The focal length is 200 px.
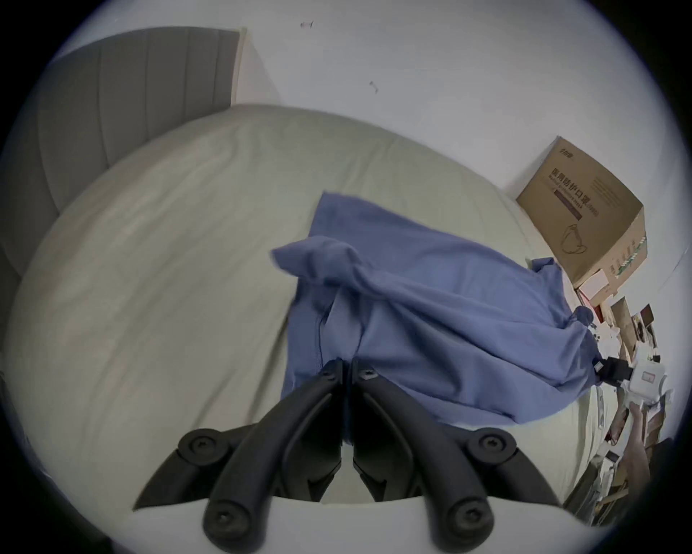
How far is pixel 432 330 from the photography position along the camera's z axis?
0.160 metres

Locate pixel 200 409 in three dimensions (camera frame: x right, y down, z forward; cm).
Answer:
(-9.3, 8.4, 9.1)

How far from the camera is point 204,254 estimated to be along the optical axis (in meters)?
0.156

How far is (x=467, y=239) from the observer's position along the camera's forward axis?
0.961 ft

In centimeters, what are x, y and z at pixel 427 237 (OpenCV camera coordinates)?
(10.6, -5.3, 25.2)

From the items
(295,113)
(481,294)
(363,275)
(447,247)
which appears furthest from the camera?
(295,113)

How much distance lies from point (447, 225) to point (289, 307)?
28.0 cm

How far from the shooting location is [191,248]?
0.511 ft

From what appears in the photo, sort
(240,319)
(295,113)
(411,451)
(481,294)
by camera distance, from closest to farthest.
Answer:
(411,451) < (240,319) < (481,294) < (295,113)

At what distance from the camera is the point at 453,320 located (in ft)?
0.563

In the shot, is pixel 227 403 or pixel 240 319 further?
pixel 240 319

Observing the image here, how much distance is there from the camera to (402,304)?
170 millimetres

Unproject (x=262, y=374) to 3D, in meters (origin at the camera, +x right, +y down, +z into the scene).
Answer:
(-0.055, 0.064, 0.119)

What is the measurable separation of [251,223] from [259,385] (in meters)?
0.154

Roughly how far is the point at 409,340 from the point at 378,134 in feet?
2.319

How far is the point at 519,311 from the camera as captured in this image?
0.748 ft

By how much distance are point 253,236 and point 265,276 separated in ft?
0.165

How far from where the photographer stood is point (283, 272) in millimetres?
169

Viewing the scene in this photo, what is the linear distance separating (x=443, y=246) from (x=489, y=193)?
622 millimetres

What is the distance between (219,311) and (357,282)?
0.111m

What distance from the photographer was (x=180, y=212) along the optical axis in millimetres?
175

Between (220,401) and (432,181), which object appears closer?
(220,401)
